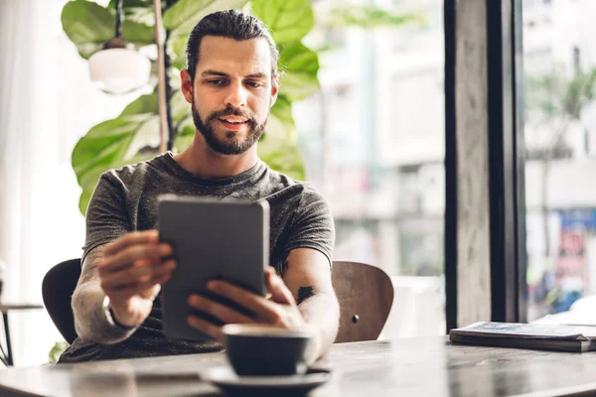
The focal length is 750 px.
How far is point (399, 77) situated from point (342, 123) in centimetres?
71

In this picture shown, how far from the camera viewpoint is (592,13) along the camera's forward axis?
245 cm

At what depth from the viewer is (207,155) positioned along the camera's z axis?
69.9 inches

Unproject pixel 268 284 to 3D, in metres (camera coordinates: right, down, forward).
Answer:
(-0.04, 0.12, 1.03)

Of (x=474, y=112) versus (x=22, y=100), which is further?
(x=22, y=100)

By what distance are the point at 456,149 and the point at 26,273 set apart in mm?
2072

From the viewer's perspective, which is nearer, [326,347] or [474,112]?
[326,347]

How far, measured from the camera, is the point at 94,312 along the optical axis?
4.26 feet

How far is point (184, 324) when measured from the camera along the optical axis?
3.32ft

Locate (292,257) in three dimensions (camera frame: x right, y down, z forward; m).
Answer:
(-0.01, 0.13, 1.66)

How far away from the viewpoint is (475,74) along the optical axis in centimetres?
249

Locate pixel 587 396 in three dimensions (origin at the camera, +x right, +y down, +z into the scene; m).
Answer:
(0.39, 0.27, 1.00)

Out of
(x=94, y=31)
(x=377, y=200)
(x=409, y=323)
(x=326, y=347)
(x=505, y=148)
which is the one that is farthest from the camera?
(x=377, y=200)

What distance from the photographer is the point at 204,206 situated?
3.18 feet

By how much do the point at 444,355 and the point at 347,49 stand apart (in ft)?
20.7

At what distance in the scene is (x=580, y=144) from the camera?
8.09 feet

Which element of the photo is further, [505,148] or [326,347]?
[505,148]

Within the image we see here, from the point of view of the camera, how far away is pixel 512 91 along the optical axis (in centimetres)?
248

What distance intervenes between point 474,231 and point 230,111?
43.5 inches

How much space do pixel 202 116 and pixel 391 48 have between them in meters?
5.69

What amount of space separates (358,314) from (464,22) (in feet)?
4.01

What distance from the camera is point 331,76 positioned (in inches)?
300

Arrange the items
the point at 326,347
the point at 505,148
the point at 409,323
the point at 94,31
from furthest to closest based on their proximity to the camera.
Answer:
1. the point at 409,323
2. the point at 94,31
3. the point at 505,148
4. the point at 326,347
